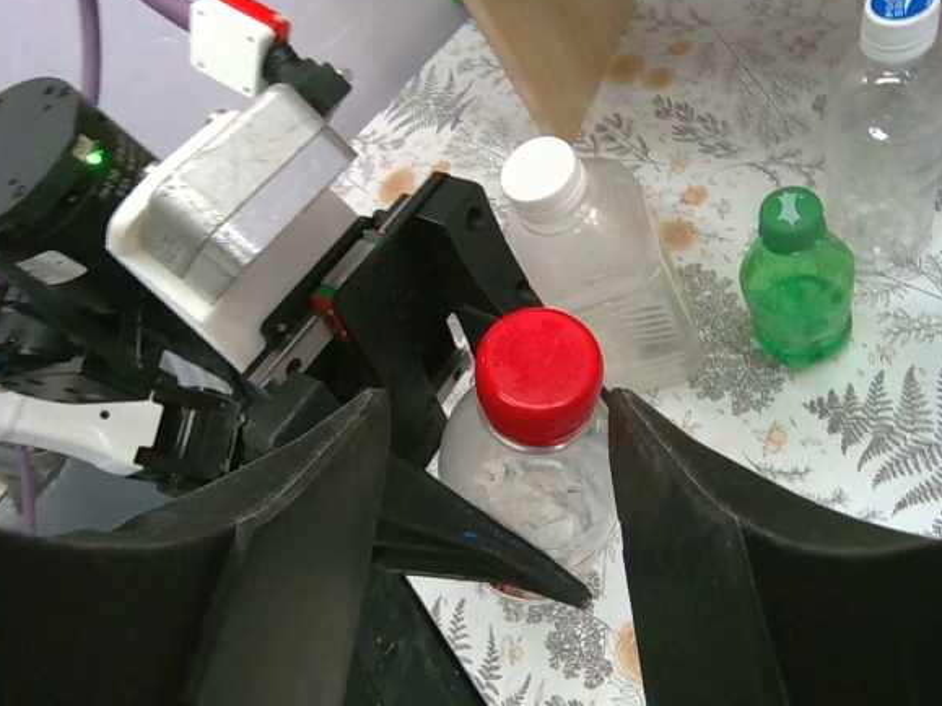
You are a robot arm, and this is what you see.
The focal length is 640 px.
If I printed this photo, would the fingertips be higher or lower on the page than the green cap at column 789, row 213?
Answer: The fingertips are lower in the photo.
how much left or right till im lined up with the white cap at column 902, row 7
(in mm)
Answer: Roughly 177 millimeters to the right.
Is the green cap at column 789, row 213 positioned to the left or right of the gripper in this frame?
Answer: Right, no doubt.
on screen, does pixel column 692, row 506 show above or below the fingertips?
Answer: In the photo, pixel column 692, row 506 is below the fingertips.
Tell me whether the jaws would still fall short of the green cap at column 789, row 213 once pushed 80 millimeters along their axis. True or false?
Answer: true
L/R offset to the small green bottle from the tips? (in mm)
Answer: It comes to 158 millimeters to the right.
